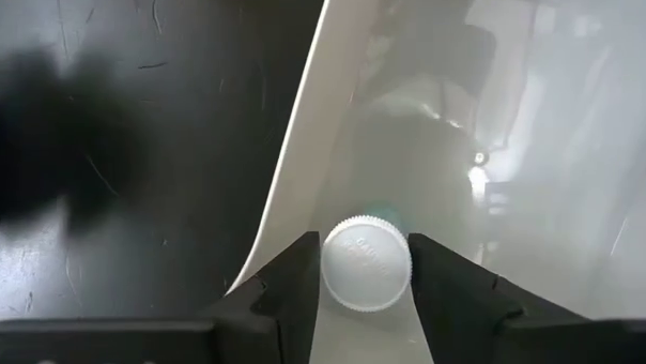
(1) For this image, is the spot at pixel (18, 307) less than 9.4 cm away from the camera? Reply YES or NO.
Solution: NO
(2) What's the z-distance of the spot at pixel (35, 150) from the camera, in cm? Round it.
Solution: 20 cm
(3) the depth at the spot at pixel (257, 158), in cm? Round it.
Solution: 17 cm
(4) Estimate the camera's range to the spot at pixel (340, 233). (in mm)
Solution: 97 mm
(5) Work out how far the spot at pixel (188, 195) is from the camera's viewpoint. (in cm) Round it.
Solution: 18 cm
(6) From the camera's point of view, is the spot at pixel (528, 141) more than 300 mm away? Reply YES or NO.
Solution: NO
